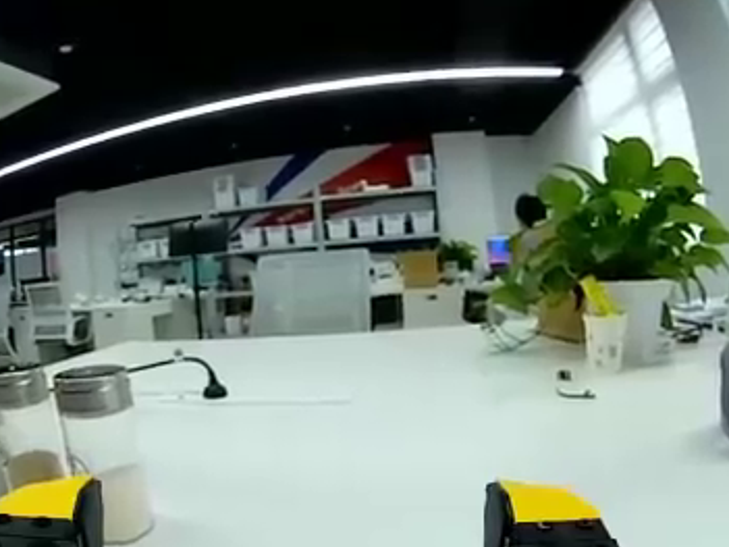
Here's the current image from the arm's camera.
(1) The spot at <360, 398> is how far from the camera?
A) 58.8 centimeters B) 116.0 centimeters
Solution: A
(2) Tell me how far into the scene the spot at <335, 365> sits, measured from the camera.
A) 81.3 centimeters B) 144.8 centimeters C) 25.6 centimeters D) 45.6 centimeters
Solution: A
(3) Is the spot at <557, 119> or the spot at <308, 342> the nearer one?
A) the spot at <557, 119> B) the spot at <308, 342>
Solution: B
